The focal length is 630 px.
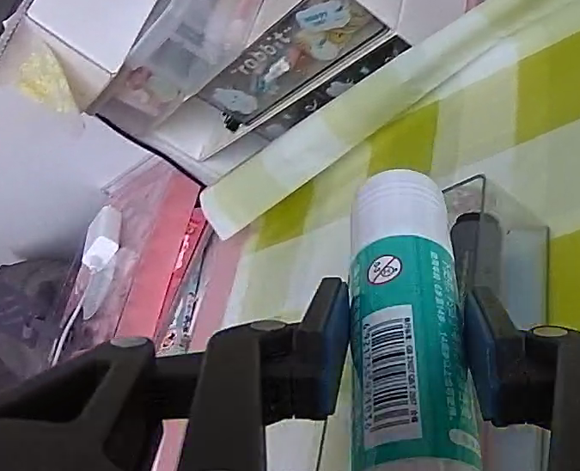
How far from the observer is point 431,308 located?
127 mm

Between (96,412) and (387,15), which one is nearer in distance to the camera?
(96,412)

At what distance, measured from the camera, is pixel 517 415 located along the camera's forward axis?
0.097 meters

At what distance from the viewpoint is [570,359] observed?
0.280ft

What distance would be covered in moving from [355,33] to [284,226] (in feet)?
0.505

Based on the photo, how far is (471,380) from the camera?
0.385 ft

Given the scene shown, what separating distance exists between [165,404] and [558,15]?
0.903ft

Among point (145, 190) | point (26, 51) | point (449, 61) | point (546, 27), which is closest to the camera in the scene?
point (546, 27)

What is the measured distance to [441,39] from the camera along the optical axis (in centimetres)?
31.2

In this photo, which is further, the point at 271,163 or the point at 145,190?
the point at 145,190

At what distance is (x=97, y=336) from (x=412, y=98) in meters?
0.476

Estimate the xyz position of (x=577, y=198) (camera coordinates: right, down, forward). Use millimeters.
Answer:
(115, -13, 240)

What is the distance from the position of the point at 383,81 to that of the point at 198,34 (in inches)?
4.48

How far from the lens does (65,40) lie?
0.358 meters

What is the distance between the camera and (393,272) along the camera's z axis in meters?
0.135

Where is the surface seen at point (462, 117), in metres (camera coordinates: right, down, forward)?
(0.091, -0.062, 0.328)

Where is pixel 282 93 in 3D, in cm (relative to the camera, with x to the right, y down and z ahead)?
(-0.6, -9.0, 40.3)

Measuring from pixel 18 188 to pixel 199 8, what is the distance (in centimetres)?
78.4

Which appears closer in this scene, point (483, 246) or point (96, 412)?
point (96, 412)

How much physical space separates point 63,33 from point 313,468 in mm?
280

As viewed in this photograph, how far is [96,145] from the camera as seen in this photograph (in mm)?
803

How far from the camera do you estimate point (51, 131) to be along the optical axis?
811mm

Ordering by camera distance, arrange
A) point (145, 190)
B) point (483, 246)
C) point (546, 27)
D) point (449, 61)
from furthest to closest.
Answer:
point (145, 190), point (449, 61), point (546, 27), point (483, 246)
